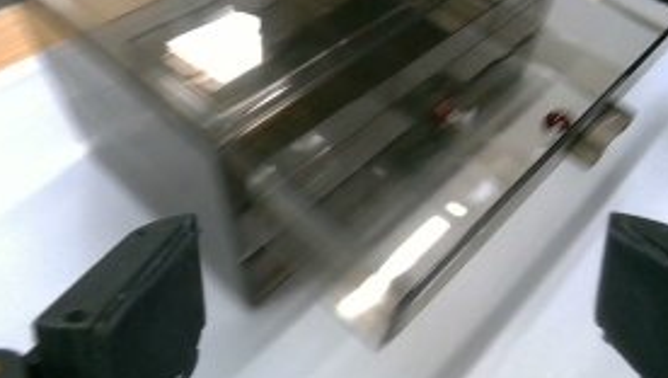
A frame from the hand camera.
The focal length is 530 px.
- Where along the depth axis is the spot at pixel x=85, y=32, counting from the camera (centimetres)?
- about 18.1 centimetres
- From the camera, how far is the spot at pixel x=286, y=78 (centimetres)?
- about 17.6 centimetres
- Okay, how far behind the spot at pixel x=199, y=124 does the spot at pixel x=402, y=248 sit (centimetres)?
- about 10.1 centimetres
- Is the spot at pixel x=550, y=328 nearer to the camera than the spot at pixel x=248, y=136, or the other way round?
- the spot at pixel x=248, y=136
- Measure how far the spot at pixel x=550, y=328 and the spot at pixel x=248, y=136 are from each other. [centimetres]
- about 16.4 centimetres
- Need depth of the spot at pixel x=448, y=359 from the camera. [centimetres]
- about 22.2 centimetres
